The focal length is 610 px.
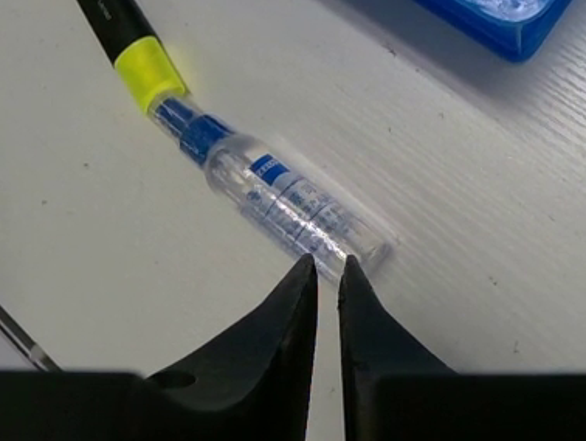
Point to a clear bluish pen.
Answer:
[293, 205]

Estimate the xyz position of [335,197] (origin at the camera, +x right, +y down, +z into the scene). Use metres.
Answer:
(0.021, -0.011, 0.288)

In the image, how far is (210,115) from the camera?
30.3cm

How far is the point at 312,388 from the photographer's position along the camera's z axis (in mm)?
90

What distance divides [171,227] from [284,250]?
0.07 meters

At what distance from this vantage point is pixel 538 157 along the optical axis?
0.25m

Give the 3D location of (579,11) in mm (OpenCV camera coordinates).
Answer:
(122, -89, 244)

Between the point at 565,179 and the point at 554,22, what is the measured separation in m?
0.07

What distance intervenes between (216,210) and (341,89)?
88mm

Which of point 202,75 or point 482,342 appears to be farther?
point 202,75

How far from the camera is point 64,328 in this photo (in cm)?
35.2

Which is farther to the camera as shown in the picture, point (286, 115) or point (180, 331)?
point (180, 331)

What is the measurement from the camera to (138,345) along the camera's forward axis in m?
0.33

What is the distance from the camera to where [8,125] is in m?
0.36

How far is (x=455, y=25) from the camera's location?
0.26 metres

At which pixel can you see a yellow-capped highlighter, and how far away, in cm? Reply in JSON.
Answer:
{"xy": [124, 28], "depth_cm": 31.1}

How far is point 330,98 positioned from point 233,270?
0.10 metres

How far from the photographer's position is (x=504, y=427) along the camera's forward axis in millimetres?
31

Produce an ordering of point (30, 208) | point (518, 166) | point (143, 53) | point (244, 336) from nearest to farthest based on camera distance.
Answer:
1. point (244, 336)
2. point (518, 166)
3. point (143, 53)
4. point (30, 208)
